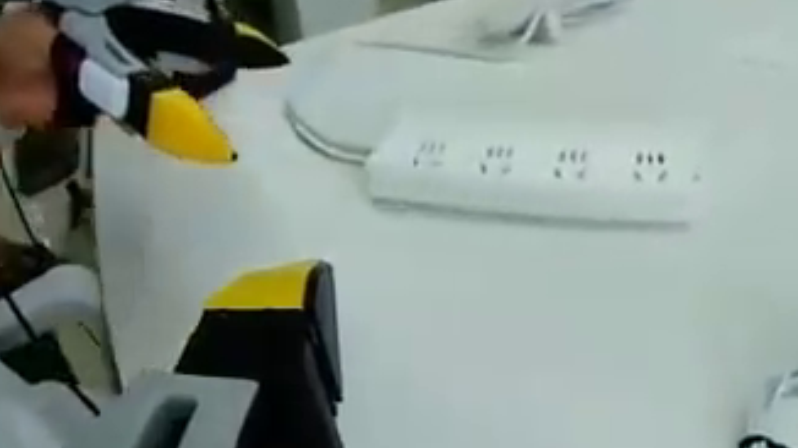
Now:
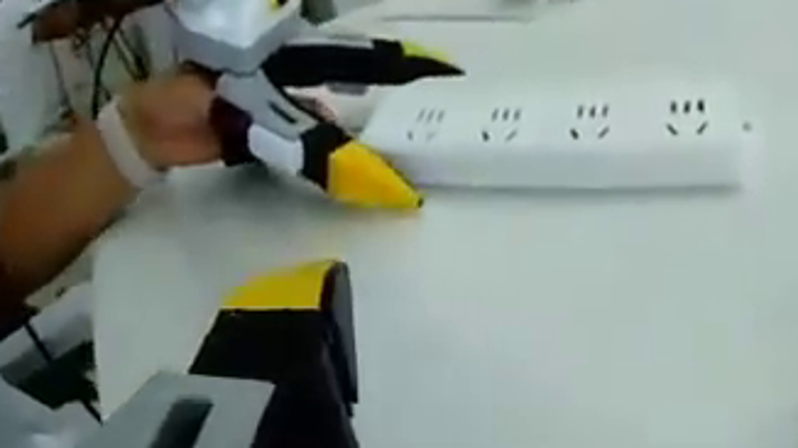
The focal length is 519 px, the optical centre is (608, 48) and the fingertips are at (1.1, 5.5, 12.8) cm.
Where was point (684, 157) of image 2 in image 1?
[644, 199]
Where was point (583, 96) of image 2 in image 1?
[564, 142]
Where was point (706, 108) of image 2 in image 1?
[665, 161]
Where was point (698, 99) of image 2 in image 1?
[660, 152]
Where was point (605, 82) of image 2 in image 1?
[579, 128]
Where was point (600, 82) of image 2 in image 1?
[575, 128]
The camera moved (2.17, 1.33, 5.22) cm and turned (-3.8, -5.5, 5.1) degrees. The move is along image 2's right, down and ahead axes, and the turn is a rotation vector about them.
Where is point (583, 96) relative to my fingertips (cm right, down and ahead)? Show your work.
Match in image 1: (564, 142)
Lens distortion: small
Corrected for the turn = (564, 142) rotated by (3.8, 5.5, -5.1) degrees = (621, 108)
Shift in x = 621 - 583 = 38 px
Pixels from centre = 621 - 608 = 13 px
Depth = (focal length × move right - pixels from centre × move ahead) / shift = (519 × 2.17 - 13 × 5.22) / 38 = (1126.23 - 67.86) / 38 = 1058.37 / 38 = 27.9 cm
Right of the camera = (x - centre x) × depth / focal length = (583 - 608) × 27.9 / 519 = -1.3 cm
Down from the camera = (y - centre y) × depth / focal length = (96 - 48) × 27.9 / 519 = 2.6 cm
Offset = (right, down, depth) - fingertips = (-1.3, 2.6, 27.9) - (1.1, 5.5, 12.8) = (-2.4, -2.9, 15.1) cm
Between the fingers? no
